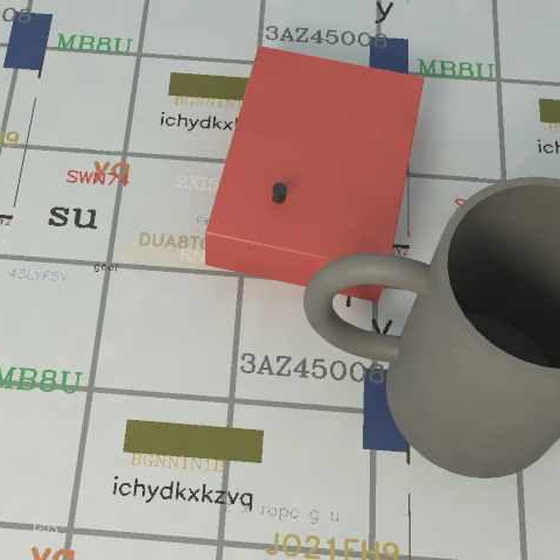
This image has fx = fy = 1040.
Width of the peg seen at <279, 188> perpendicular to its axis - 0.5cm
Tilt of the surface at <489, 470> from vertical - 0°
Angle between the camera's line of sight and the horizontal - 63°
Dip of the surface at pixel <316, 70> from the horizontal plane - 0°
